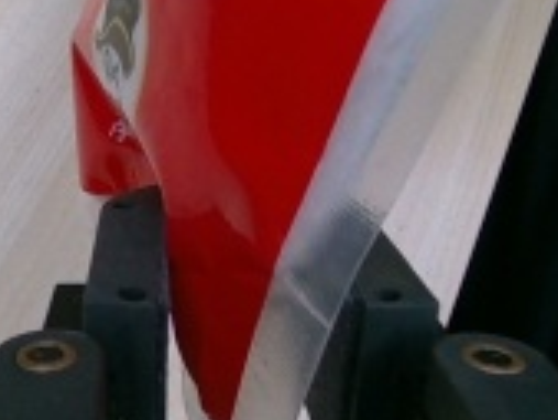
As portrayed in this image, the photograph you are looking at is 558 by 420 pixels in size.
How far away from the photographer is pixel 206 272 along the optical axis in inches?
3.44

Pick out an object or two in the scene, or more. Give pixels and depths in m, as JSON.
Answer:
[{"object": "bag", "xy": [259, 54], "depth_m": 0.074}]

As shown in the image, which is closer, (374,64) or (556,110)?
(374,64)

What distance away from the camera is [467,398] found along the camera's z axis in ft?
0.232

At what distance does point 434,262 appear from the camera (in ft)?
0.818

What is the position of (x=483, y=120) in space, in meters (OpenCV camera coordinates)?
(0.073, -0.032, 0.276)

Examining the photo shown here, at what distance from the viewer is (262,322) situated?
0.273 ft

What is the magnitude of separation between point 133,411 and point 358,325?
0.092ft

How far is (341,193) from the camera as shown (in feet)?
0.247

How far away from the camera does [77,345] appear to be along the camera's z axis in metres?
0.075

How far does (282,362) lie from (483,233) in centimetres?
30.0

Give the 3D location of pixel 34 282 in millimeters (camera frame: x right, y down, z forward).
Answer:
(-74, 22, 209)

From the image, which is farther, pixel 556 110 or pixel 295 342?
pixel 556 110

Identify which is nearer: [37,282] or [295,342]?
[295,342]

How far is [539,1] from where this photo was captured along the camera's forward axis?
30.5cm

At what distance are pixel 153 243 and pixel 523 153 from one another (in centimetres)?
31.9

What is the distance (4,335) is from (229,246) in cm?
14.3

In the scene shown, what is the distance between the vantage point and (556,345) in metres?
0.348
